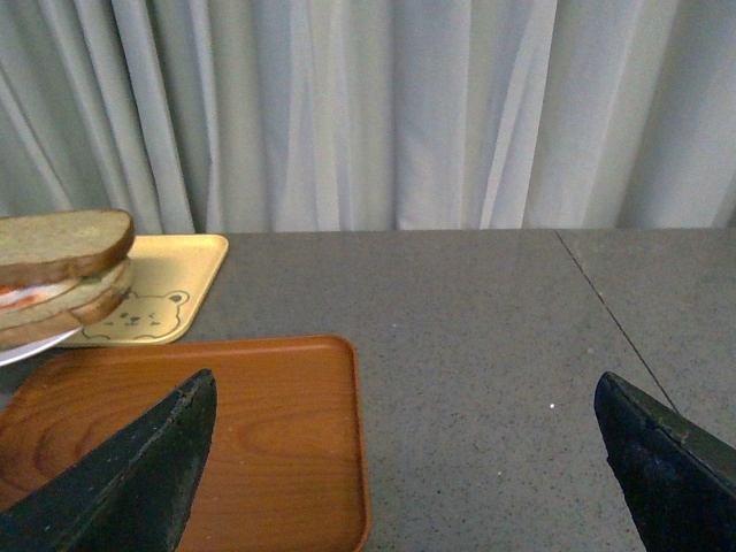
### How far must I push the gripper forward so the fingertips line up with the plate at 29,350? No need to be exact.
approximately 22 centimetres

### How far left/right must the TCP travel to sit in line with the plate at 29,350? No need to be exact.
left 29 centimetres

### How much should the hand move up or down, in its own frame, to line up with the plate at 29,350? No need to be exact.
down 16 centimetres

